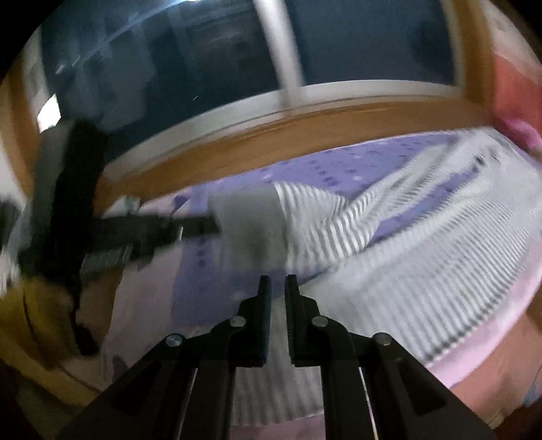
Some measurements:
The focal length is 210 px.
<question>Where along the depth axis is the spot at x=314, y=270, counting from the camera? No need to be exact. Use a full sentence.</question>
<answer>From where the picture was taken, the spot at x=314, y=270 is about 20 cm away.</answer>
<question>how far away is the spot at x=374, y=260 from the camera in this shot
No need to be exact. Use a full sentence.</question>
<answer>The camera is separated from the spot at x=374, y=260 by 19 cm.</answer>
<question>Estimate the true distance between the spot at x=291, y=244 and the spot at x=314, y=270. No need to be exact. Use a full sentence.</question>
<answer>Taking depth into account, the spot at x=291, y=244 and the spot at x=314, y=270 are 4 cm apart.</answer>
